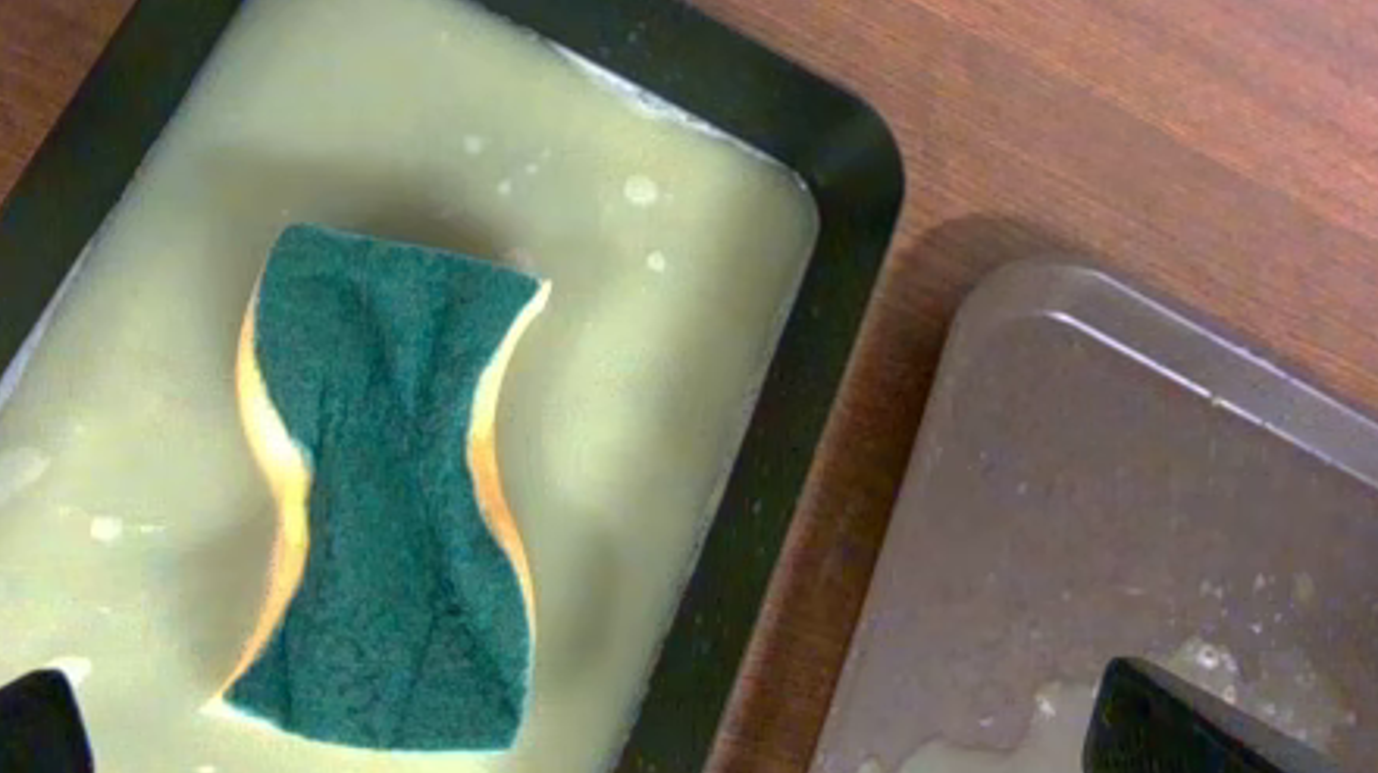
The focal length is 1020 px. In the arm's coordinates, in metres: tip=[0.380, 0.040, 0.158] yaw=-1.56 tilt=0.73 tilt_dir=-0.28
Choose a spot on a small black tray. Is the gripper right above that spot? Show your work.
Small black tray: at (844, 208)
Going straight down, the gripper lands at: (439, 660)
Offset right in the picture: about 0.111 m
Offset up in the picture: about 0.124 m
Picture right, in the arm's axes = (cos(yaw), sin(yaw)) = (cos(-1.56), sin(-1.56)) = (0.011, -1.000)
Picture up, in the arm's axes = (-sin(yaw), cos(yaw)) = (1.000, 0.011)
Move = offset right * picture right + offset up * picture up = 0.111 * (0.011, -1.000) + 0.124 * (1.000, 0.011) = (0.125, -0.110) m
Target = tip + move = (0.380, 0.040) + (0.125, -0.110) = (0.505, -0.070) m
Distance to move = sqrt(0.125^2 + (-0.110)^2) = 0.167 m
Lined up (within 0.02 m)? 0.167 >= 0.02, so no
